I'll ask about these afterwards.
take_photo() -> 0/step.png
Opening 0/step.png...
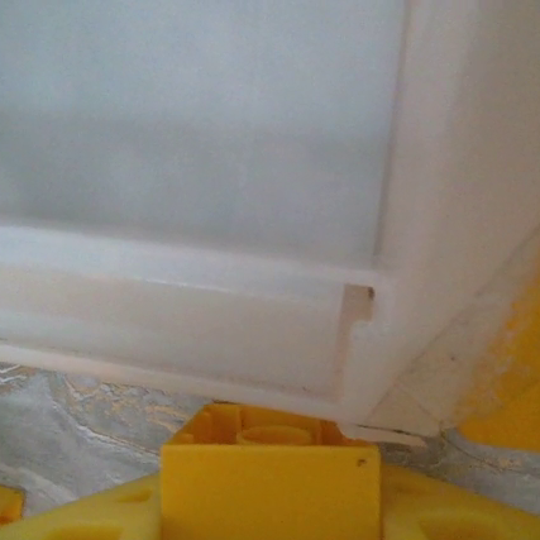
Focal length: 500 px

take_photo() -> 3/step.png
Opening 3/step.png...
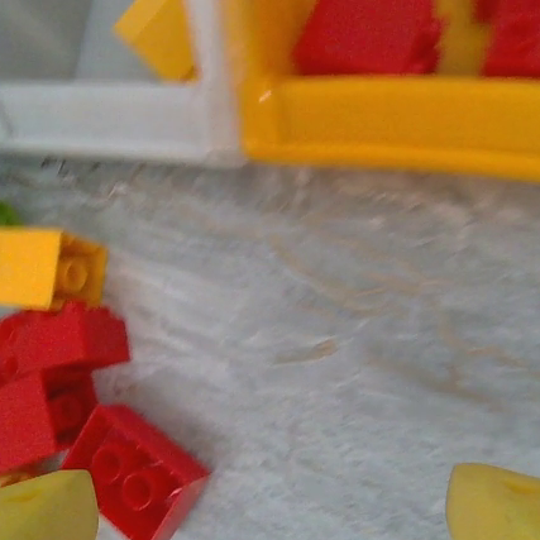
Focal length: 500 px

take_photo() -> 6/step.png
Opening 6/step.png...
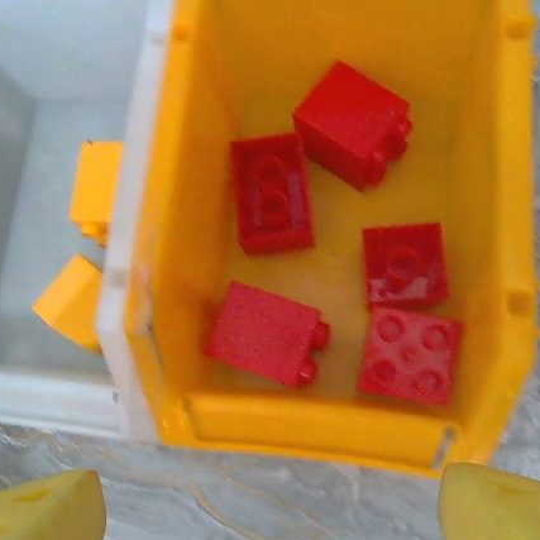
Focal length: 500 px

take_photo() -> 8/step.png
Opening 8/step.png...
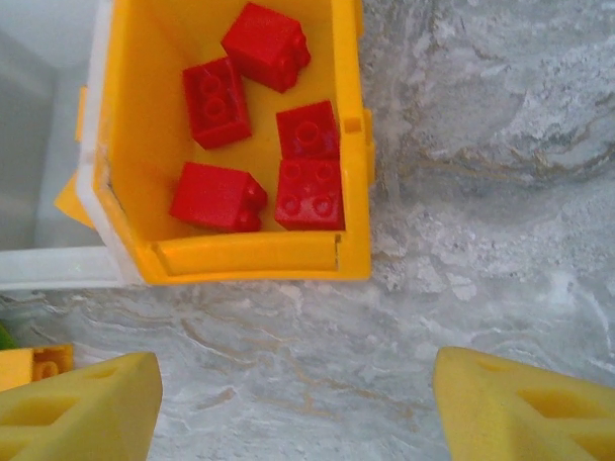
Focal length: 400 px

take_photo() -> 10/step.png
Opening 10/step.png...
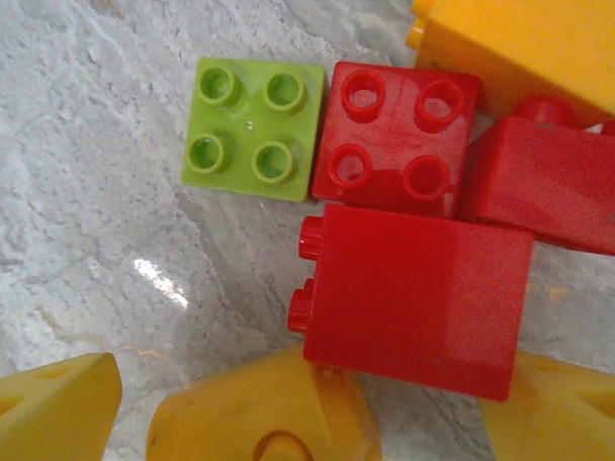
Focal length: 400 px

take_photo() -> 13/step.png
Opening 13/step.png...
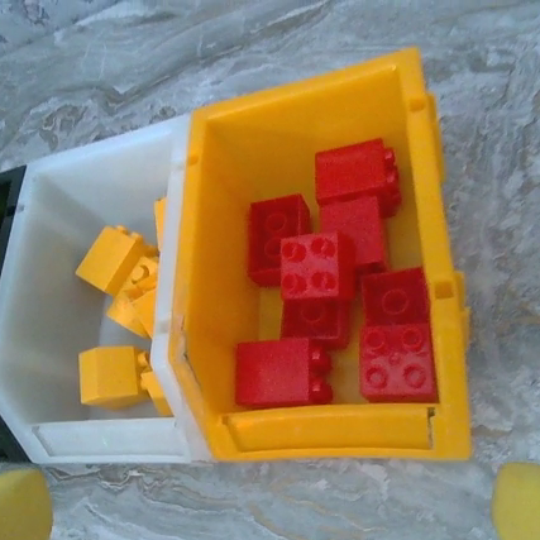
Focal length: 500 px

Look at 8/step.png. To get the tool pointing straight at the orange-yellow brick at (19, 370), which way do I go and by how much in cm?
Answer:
left by 15.4 and down by 9.8
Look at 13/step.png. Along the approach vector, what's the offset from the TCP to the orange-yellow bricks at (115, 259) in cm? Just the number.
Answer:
22.7
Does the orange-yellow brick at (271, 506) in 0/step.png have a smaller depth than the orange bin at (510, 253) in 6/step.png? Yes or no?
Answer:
yes
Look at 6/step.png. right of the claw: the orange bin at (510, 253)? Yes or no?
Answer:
yes
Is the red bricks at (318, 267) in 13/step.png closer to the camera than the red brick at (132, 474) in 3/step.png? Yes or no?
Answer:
no
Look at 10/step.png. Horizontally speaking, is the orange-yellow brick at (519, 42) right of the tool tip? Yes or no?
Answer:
yes
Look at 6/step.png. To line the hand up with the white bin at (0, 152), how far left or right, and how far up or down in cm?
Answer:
left by 13.4 and up by 3.6
